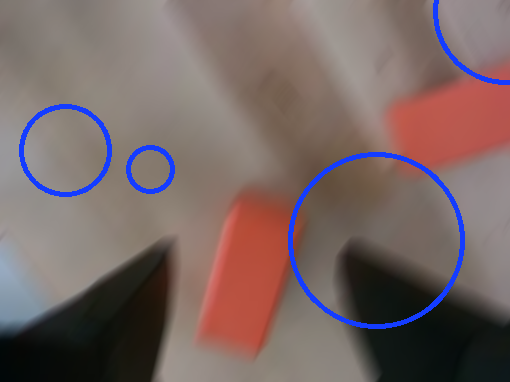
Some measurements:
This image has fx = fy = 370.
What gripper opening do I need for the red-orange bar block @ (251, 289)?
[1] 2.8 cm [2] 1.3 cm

[1] 2.8 cm

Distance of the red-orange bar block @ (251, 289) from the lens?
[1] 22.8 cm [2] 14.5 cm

[2] 14.5 cm

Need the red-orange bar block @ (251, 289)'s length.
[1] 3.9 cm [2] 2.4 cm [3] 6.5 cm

[3] 6.5 cm

